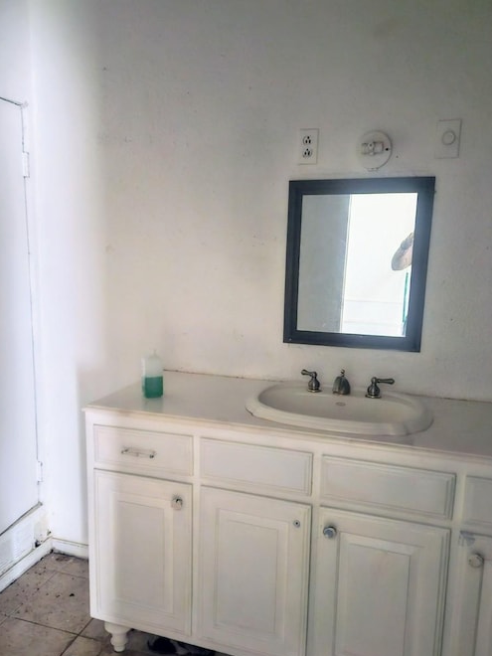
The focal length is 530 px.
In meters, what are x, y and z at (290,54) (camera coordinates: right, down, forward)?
(0.15, -0.94, 1.87)

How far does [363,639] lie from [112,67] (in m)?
2.15

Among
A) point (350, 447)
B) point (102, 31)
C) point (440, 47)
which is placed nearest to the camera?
point (350, 447)

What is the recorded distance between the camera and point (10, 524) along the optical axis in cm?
213

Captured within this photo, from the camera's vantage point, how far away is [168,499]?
5.45 feet

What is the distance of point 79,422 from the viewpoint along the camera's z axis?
2.27m

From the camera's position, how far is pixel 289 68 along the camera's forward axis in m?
1.87

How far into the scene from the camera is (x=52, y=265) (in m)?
2.22

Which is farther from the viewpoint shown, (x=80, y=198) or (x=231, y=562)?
(x=80, y=198)

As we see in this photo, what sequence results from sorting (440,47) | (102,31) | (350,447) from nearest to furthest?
(350,447) < (440,47) < (102,31)

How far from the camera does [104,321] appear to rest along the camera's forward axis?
218 cm

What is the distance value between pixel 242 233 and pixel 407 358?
29.3 inches

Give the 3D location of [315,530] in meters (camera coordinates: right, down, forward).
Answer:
(0.20, 0.59, 1.53)

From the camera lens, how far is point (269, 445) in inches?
60.4

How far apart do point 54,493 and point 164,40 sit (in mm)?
1926

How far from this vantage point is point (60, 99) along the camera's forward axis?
6.99ft

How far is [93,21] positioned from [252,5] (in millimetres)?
633

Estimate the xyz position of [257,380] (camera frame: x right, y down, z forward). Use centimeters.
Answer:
(4, 20, 202)

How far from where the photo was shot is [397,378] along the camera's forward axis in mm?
1873

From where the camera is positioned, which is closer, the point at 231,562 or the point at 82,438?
the point at 231,562

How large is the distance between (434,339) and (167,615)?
1.28m

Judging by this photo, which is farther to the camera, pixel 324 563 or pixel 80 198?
pixel 80 198

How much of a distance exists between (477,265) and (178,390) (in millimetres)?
1088
